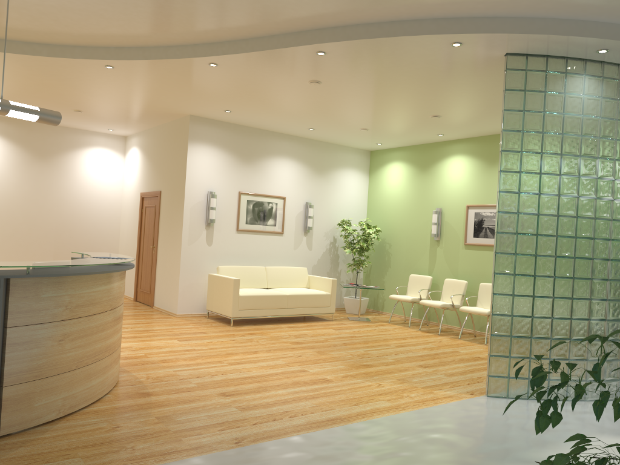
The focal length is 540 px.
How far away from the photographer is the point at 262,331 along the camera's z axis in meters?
8.01

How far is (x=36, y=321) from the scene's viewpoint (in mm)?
3688

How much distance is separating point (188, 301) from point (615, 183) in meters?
6.43

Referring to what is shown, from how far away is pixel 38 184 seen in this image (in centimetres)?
1043

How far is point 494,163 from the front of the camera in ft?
29.3

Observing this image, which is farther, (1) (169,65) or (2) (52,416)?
(1) (169,65)

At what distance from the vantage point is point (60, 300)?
386cm

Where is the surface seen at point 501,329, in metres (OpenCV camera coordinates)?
(1.86, 0.94, 5.22)

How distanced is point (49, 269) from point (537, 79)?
4.69m

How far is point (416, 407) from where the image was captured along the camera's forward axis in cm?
473

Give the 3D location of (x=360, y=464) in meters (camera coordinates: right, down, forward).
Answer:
(0.33, 1.49, 3.46)

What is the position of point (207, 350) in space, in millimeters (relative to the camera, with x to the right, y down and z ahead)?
(-1238, 1429, 6516)

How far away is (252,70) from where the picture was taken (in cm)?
628

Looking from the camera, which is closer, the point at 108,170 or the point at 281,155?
the point at 281,155

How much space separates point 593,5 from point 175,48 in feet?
13.7

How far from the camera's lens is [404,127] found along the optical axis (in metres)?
8.85

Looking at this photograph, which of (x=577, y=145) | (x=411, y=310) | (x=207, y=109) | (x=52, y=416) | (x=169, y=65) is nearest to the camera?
(x=52, y=416)

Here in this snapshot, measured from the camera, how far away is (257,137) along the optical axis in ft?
31.7

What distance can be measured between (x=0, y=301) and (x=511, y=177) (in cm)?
444

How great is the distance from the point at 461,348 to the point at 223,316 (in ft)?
11.9

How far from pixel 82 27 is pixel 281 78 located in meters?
2.25

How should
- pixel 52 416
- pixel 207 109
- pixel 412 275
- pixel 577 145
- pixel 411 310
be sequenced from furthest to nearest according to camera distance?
pixel 412 275
pixel 411 310
pixel 207 109
pixel 577 145
pixel 52 416

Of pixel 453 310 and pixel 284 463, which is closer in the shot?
pixel 284 463
